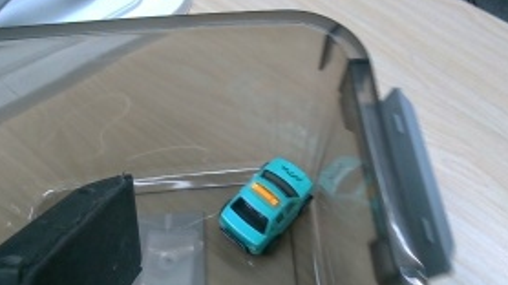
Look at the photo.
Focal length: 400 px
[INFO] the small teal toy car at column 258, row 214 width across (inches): 1.5
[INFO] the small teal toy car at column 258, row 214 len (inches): 2.4
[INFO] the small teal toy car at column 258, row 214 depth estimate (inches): 9.5
